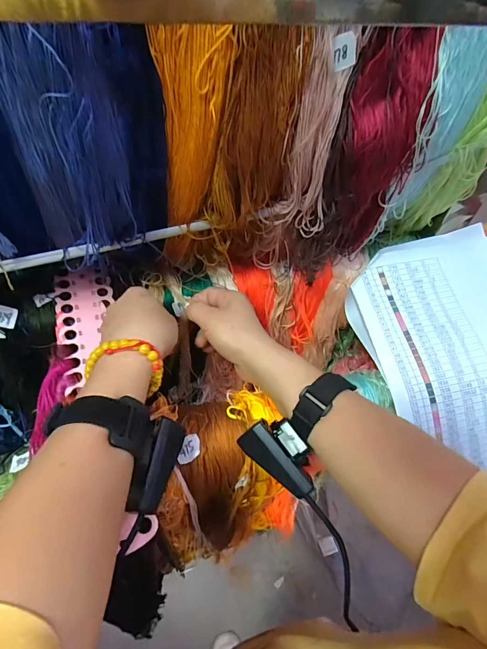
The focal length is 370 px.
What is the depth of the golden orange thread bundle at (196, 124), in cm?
27.9
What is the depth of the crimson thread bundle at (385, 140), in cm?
33.6
